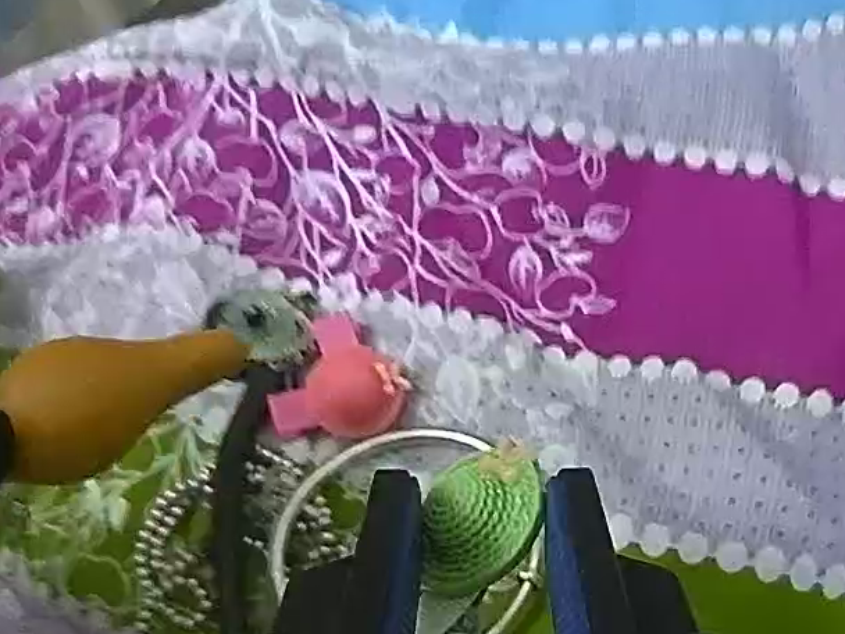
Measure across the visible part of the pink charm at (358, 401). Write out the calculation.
Physical span ≈ 2.5 cm
Edges: (308, 373), (394, 422)
Span in the image = sqrt((394 - 308)^2 + (422 - 373)^2) = 99 px
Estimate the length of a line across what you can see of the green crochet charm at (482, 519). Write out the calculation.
Physical span ≈ 2.1 cm
Edges: (482, 453), (482, 590)
Span in the image = 590 - 453 = 137 px
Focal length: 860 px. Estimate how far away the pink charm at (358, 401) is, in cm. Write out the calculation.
Distance from the camera = focal length * physical span / span in the image = 860 * 2.5 / 99 = 21.7 cm
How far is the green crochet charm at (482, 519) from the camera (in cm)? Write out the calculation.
Distance from the camera = focal length * physical span / span in the image = 860 * 2.1 / 137 = 13.2 cm
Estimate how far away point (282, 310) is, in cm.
23.4
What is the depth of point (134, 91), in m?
0.280
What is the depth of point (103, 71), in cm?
27.6
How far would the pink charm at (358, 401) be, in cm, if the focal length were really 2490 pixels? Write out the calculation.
Distance from the camera = focal length * physical span / span in the image = 2490 * 2.5 / 99 = 62.9 cm
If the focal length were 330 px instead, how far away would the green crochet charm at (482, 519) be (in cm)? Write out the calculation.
Distance from the camera = focal length * physical span / span in the image = 330 * 2.1 / 137 = 5.1 cm
